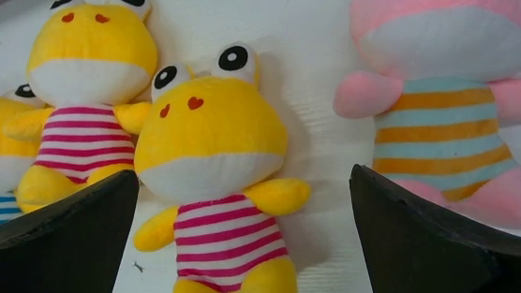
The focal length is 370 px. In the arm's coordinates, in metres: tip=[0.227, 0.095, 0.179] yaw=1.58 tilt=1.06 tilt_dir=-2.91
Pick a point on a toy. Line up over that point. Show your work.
Toy: at (211, 142)
Where the gripper would land: (324, 178)
Offset right in the image ≈ -0.056 m
Offset up in the image ≈ 0.024 m
Image right, in the arm's axes = (cos(yaw), sin(yaw)) = (cos(1.58), sin(1.58)) = (-0.009, 1.000)
Image up, in the arm's axes = (-sin(yaw), cos(yaw)) = (-1.000, -0.009)
Move = offset right × image right + offset up × image up = -0.056 × (-0.009, 1.000) + 0.024 × (-1.000, -0.009) = (-0.023, -0.056) m
Goal = tip + move = (0.227, 0.095) + (-0.023, -0.056) = (0.204, 0.039) m
Length of the move = √((-0.023)² + (-0.056)²) = 0.061 m
Lined up before moving (within 0.02 m)? 0.061 ≥ 0.02, so no
